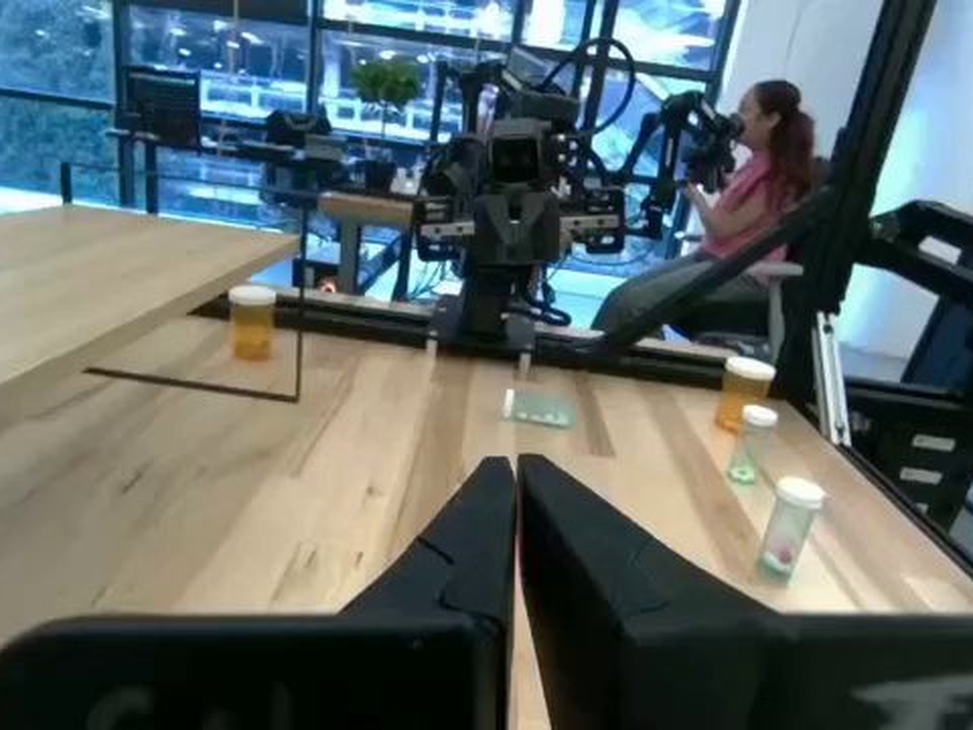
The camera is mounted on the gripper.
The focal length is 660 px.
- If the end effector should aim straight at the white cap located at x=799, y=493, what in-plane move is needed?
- 20.3 cm to the right and 15.4 cm down.
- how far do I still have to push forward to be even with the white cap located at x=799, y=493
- Roughly 25.8 cm.
